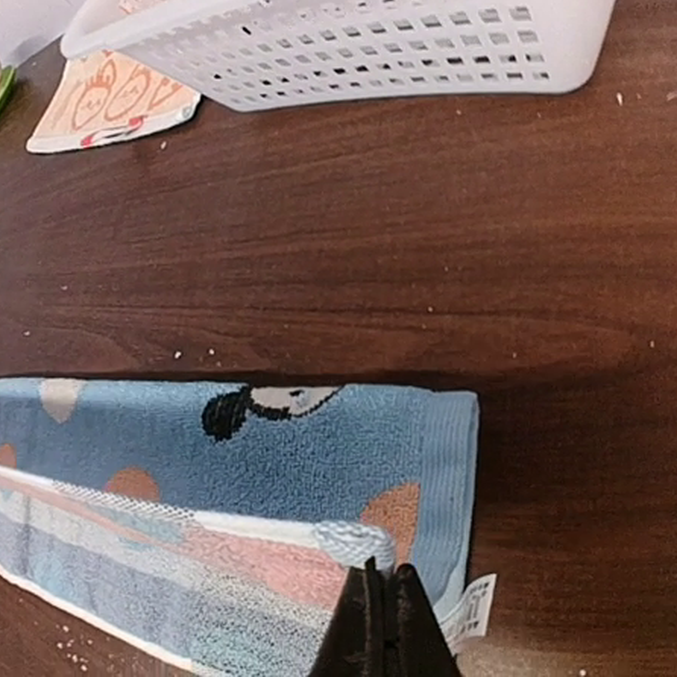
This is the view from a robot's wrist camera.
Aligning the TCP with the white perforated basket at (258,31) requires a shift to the left.
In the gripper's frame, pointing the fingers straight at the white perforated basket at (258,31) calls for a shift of 1.9 inches left and 4.5 inches up.
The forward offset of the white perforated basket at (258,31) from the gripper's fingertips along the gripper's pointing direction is 5.5 inches.
